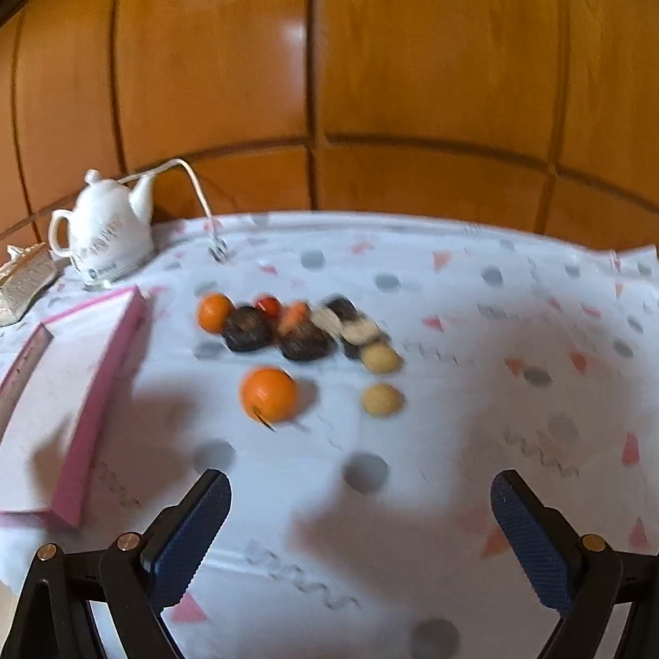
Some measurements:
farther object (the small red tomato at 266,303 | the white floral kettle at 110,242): The white floral kettle
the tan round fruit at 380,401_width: 3.1 cm
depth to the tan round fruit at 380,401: 23.0 cm
